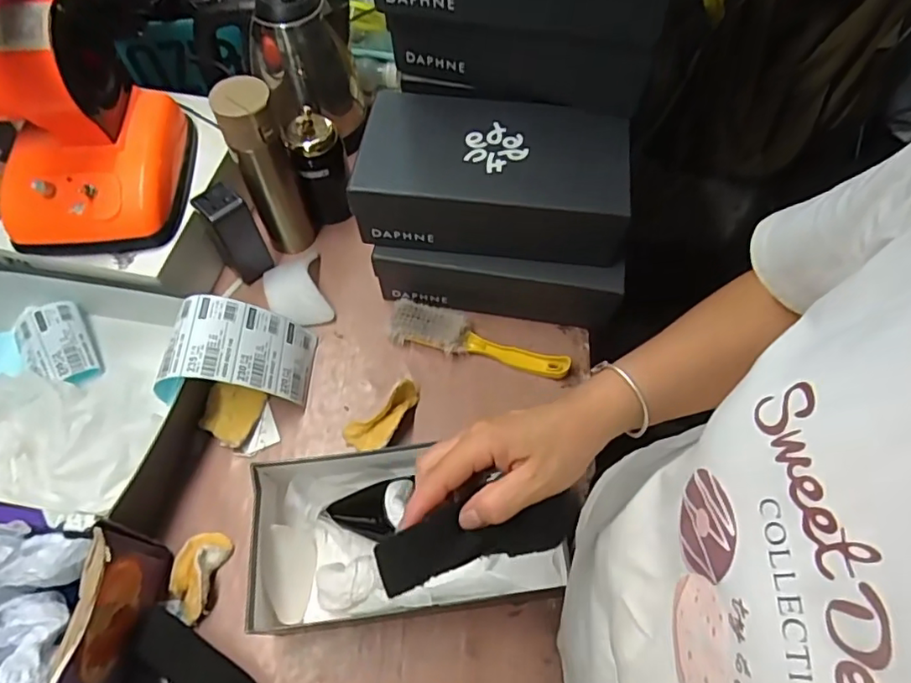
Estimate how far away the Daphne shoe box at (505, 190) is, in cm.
67.2
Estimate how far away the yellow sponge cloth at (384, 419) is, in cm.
66.5
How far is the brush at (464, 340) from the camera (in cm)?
72.9
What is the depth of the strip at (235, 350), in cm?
66.9
